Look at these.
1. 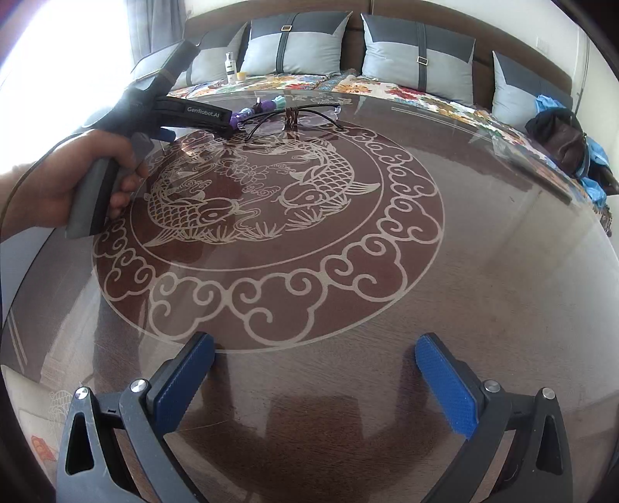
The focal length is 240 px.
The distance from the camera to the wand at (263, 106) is 28.1 cm.
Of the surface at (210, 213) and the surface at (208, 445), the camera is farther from the surface at (210, 213).
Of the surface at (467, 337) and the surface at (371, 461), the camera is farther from the surface at (467, 337).
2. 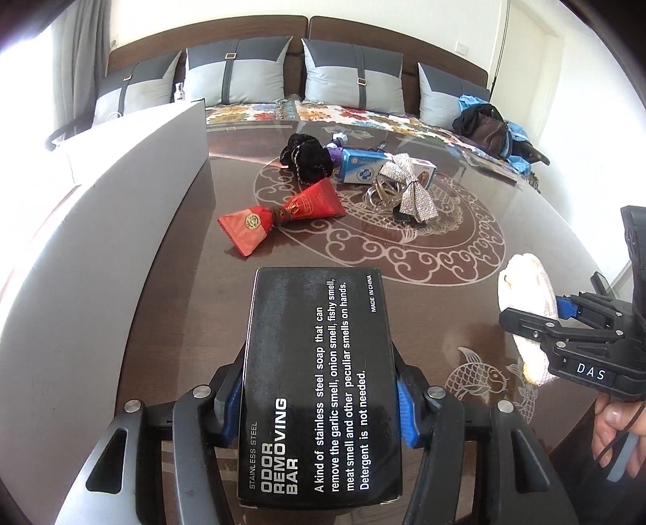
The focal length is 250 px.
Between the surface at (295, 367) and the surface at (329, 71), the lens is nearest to the surface at (295, 367).
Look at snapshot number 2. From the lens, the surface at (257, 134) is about 42.7 cm away.
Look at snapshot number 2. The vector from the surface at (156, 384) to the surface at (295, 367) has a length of 10.7 cm.
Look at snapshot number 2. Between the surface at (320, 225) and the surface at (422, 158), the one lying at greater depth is the surface at (422, 158).
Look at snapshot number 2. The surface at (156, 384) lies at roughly 12.5 cm from the camera.
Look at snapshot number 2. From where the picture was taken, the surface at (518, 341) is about 13.6 cm away.
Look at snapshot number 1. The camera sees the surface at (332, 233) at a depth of 15.8 cm.
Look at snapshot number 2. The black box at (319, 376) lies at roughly 8.7 cm from the camera.
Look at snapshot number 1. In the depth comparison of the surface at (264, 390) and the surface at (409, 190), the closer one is the surface at (264, 390).
